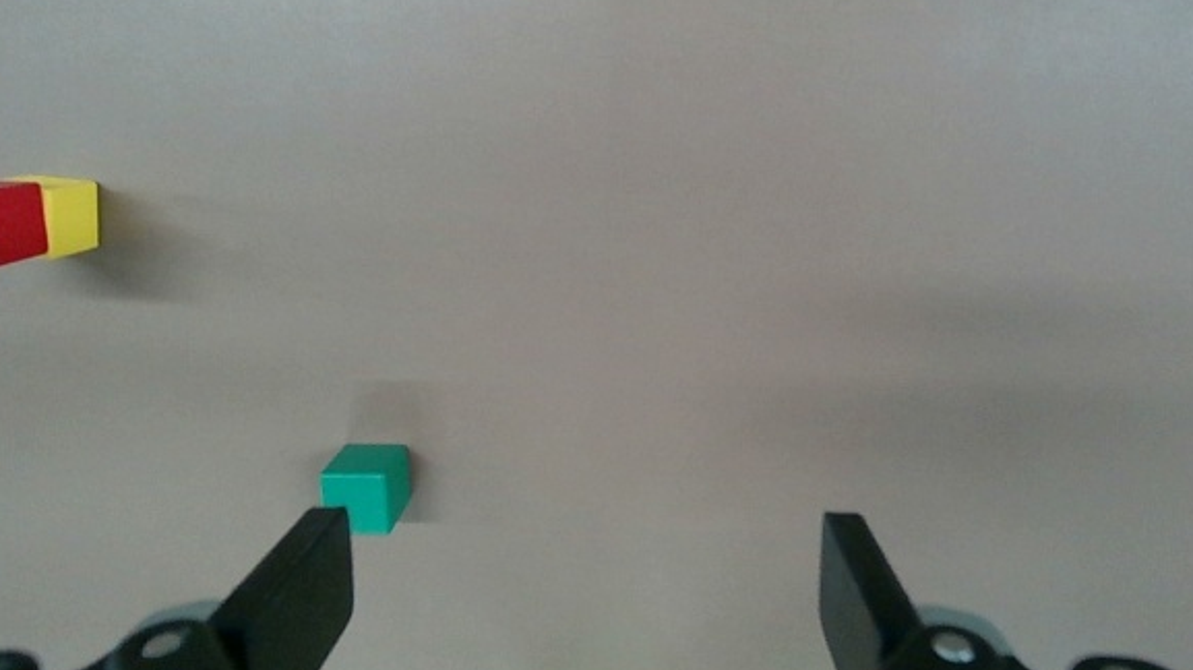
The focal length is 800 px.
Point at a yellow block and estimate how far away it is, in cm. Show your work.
Location: (71, 201)
Edges: (55, 178), (55, 257)
Span in pixels = 257 - 178 = 79 px
True span ~ 5.5 cm
Depth = focal length * true span / span in pixels = 800 * 5.5 / 79 = 55.7 cm
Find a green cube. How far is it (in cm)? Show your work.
Location: (364, 480)
Edges: (321, 489), (410, 489)
Span in pixels = 410 - 321 = 89 px
True span ~ 6.5 cm
Depth = focal length * true span / span in pixels = 800 * 6.5 / 89 = 58.4 cm
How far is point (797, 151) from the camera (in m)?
0.574
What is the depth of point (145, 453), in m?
0.630
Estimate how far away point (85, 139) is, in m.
0.582
